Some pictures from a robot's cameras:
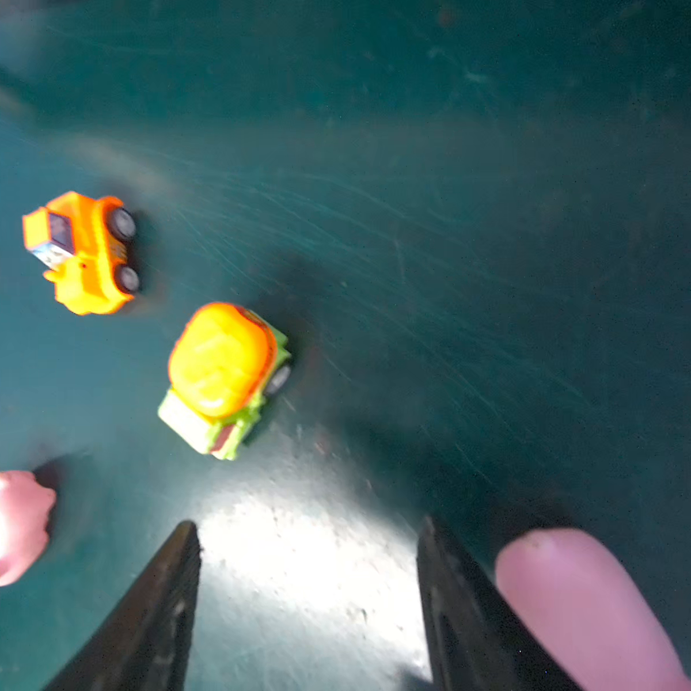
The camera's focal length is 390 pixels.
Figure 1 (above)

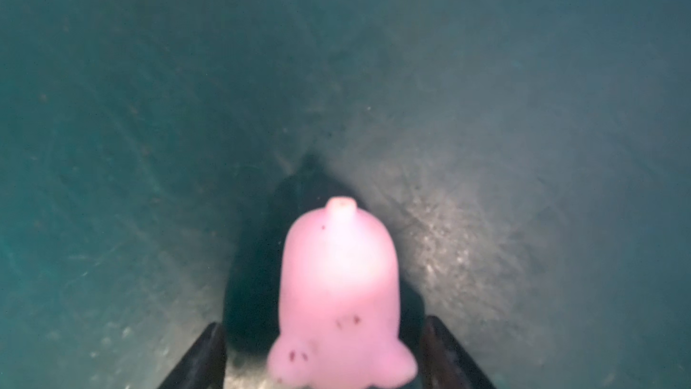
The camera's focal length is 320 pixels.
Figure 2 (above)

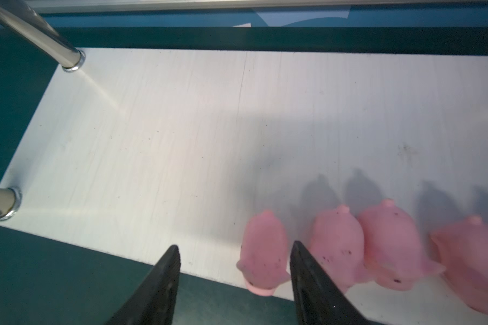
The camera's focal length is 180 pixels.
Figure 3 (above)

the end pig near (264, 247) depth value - 11 centimeters
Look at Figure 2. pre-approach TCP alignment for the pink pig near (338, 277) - right 1 centimeter / up 3 centimeters
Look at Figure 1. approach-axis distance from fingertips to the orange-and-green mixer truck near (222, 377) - 3 centimeters
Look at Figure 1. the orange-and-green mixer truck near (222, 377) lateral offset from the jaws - left 2 centimeters
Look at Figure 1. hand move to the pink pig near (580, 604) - right 6 centimeters / down 0 centimeters / back 1 centimeter
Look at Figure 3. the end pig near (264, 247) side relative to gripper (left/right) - right
